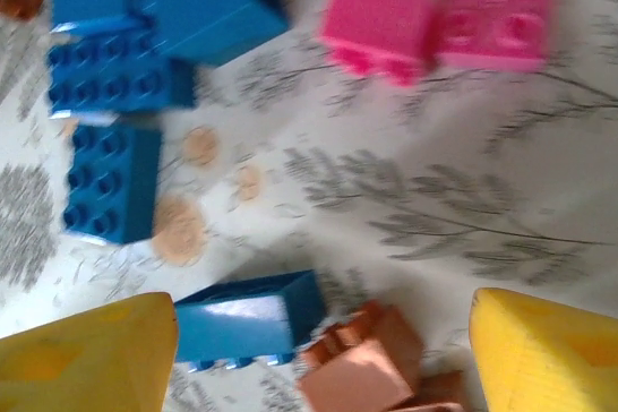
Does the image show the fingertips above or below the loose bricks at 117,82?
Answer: below
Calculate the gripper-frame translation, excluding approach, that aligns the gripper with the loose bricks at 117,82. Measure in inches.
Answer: 3.2 inches left / 0.8 inches up
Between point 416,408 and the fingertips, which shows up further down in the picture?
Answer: point 416,408
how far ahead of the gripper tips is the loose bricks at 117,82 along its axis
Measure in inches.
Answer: 4.0 inches
